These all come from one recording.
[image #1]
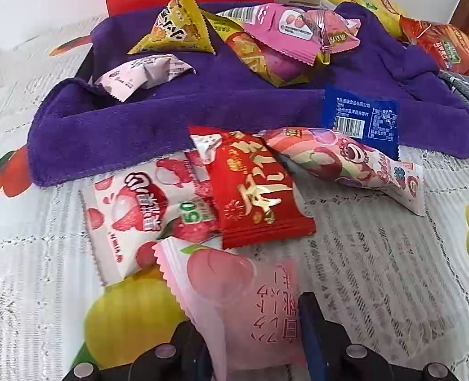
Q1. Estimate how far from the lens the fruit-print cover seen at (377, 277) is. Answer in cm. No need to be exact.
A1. 13

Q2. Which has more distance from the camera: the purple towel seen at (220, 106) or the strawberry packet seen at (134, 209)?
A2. purple towel

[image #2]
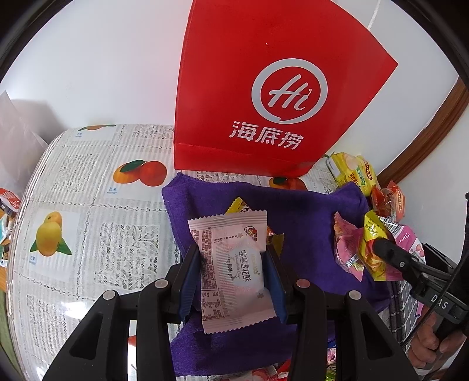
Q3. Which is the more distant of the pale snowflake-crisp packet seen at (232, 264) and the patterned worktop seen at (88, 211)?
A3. patterned worktop

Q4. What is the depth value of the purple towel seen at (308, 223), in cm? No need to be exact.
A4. 26

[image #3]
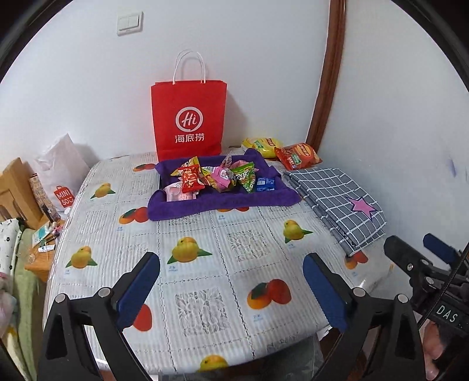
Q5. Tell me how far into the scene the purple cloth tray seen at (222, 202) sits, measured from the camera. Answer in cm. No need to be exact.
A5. 42

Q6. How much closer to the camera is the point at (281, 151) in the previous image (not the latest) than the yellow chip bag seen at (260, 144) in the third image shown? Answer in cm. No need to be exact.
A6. 41

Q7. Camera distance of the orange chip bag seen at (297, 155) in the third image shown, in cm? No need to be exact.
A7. 62

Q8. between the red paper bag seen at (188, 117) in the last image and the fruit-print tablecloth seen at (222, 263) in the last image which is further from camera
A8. red paper bag

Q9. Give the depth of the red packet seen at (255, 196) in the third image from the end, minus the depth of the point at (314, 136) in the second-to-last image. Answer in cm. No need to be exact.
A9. -8

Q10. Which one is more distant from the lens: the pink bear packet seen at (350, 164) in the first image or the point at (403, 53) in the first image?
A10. point at (403, 53) in the first image

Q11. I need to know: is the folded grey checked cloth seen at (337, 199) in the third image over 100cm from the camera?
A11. Nope.

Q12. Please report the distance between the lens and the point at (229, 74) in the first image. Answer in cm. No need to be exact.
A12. 22

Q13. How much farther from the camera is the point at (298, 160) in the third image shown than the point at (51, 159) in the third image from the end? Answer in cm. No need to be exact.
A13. 46

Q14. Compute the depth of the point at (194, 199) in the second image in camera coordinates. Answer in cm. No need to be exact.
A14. 21

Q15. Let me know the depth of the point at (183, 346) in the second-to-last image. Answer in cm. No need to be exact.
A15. 11

